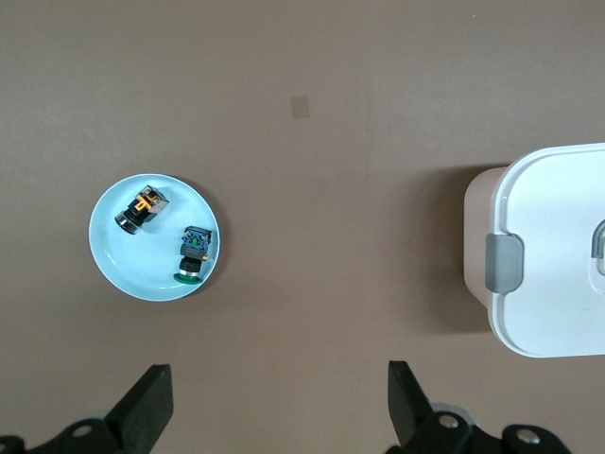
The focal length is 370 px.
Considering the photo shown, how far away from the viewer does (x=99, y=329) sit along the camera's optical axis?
559 mm

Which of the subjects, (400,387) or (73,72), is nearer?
(400,387)

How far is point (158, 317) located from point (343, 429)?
34.7cm

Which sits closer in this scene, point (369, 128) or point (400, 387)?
point (400, 387)

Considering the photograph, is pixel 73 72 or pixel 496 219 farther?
pixel 73 72

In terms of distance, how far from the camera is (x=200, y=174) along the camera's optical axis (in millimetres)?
521

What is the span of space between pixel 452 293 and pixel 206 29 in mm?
515

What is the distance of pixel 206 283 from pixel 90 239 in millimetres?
173

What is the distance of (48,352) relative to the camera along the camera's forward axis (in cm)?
56.4

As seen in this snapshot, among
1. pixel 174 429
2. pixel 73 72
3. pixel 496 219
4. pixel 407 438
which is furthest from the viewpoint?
pixel 174 429

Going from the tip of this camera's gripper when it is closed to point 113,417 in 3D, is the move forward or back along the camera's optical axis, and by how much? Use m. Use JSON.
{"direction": "back", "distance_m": 0.050}

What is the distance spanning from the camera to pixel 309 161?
52.0 centimetres

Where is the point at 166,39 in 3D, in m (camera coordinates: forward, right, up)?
(0.490, -0.187, 0.258)

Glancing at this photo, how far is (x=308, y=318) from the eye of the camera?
22.04 inches

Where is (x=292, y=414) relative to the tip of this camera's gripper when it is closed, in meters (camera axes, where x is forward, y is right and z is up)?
(0.423, -0.010, -0.234)

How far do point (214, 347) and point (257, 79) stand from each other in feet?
1.31

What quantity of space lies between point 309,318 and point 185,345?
197 mm

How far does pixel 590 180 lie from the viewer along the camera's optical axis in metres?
0.37

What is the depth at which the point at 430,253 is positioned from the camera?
544mm

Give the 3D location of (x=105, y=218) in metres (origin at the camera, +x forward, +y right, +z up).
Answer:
(0.522, -0.287, 0.019)

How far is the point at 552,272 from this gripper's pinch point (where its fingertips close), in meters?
0.36

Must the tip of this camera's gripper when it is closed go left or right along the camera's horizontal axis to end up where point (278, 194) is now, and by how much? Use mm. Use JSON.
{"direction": "left", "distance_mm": 29}

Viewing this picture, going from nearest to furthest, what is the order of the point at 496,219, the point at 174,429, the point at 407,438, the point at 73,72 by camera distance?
1. the point at 407,438
2. the point at 496,219
3. the point at 73,72
4. the point at 174,429

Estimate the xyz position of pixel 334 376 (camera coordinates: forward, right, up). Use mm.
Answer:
(577, 45, -230)

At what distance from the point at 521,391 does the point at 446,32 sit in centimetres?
55.7

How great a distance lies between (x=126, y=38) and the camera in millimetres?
489

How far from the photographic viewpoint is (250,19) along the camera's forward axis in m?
0.49
